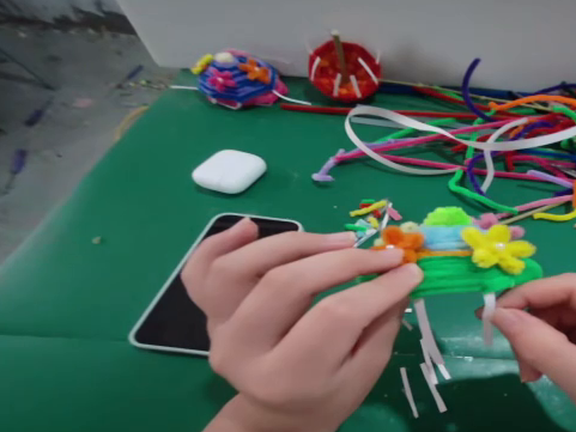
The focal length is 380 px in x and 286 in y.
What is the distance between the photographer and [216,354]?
13.3 cm

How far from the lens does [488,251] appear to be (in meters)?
0.125

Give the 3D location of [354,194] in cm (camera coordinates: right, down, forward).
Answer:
(6.1, -2.9, 38.0)

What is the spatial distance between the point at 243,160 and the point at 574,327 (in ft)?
1.152

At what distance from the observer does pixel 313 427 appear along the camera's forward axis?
0.140 m

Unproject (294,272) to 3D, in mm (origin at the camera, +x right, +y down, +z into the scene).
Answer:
(1, 23, 123)

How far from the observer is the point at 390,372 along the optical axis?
0.233m

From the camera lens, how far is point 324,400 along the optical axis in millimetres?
123

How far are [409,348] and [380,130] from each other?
0.345m

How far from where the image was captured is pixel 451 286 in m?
0.122

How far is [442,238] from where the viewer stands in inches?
5.53

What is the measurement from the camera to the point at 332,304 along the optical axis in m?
0.112

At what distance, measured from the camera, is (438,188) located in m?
0.364

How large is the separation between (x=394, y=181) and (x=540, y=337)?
0.298 meters

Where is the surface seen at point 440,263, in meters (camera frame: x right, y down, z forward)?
(0.053, 0.021, 0.131)
